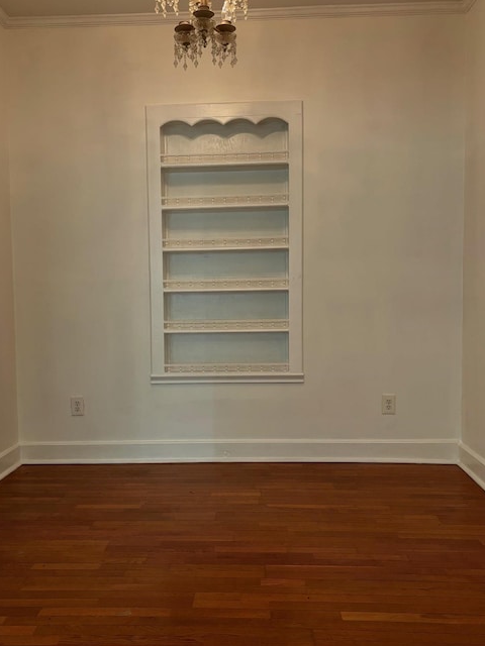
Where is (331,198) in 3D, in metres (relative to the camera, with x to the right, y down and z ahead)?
(0.59, -0.83, 3.59)

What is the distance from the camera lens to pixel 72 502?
3.01 meters

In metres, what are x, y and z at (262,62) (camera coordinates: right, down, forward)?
(0.13, -1.72, 3.55)

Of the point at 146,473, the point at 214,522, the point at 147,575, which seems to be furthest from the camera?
the point at 146,473

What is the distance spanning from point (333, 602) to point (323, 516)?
2.53 feet

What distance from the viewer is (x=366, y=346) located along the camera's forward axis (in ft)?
11.9

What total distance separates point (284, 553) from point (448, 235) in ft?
7.60

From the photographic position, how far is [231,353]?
385 cm

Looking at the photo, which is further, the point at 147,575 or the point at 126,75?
the point at 126,75

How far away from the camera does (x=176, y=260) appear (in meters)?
3.81

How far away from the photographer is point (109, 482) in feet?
10.9

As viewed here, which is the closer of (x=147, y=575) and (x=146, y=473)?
(x=147, y=575)

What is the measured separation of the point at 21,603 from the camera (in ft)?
6.63

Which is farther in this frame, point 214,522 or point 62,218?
point 62,218

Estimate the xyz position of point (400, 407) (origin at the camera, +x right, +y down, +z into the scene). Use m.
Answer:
(1.07, 0.57, 3.66)

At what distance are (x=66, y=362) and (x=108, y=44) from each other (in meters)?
2.15

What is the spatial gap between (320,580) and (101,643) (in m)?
0.89

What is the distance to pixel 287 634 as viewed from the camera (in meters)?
1.85

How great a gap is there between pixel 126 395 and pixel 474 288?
7.79ft

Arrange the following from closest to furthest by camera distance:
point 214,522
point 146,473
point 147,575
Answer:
point 147,575, point 214,522, point 146,473

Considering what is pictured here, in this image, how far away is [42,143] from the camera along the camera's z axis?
3590 mm

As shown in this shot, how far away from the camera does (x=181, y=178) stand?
12.4 ft

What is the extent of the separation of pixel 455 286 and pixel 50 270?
2.73 m
